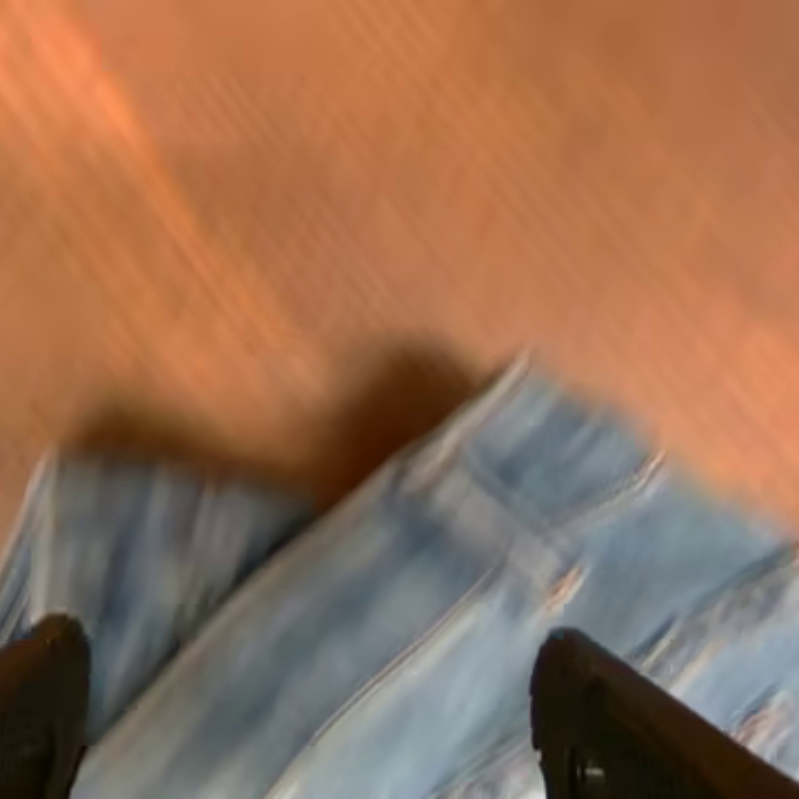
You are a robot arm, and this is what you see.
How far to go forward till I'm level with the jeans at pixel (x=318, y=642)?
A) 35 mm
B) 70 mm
B) 70 mm
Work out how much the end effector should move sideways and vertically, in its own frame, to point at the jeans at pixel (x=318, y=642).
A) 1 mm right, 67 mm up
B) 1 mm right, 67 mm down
B) 1 mm right, 67 mm down
